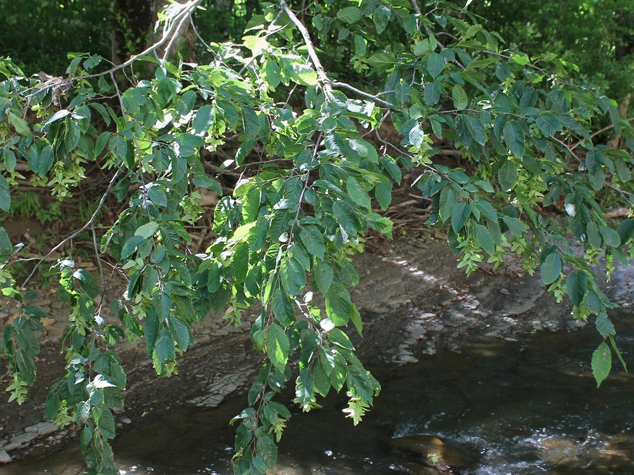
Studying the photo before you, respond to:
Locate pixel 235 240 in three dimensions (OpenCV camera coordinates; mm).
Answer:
(-197, 8, 1704)

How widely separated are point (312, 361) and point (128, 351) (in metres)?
3.48

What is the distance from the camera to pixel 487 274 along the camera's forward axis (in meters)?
7.06

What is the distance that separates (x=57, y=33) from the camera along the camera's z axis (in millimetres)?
6544

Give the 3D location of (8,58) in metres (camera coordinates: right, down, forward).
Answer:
(-1.14, -0.66, 2.56)

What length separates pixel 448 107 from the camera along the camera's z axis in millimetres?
3010

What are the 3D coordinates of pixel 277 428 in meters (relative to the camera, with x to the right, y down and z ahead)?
(-0.12, 0.56, 2.09)

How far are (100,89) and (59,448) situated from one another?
245cm

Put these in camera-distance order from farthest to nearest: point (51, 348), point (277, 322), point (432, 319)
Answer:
point (432, 319) > point (51, 348) > point (277, 322)

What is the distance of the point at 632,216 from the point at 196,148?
142 cm

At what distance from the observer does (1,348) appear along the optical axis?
217cm

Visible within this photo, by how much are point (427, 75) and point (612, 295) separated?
5397mm

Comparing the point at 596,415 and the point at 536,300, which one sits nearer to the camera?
the point at 596,415

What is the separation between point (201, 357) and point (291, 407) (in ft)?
2.87

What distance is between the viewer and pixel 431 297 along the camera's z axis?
6.45m

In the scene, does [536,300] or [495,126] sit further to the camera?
[536,300]

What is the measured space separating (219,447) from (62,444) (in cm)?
89

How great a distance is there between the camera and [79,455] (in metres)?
3.93

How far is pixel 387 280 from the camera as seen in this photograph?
6.47m

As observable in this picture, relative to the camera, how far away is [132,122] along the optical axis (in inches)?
80.7

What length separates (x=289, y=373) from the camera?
4.75 m

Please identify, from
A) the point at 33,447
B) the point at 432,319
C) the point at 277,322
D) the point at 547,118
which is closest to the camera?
the point at 277,322

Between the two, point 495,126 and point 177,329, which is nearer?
point 177,329
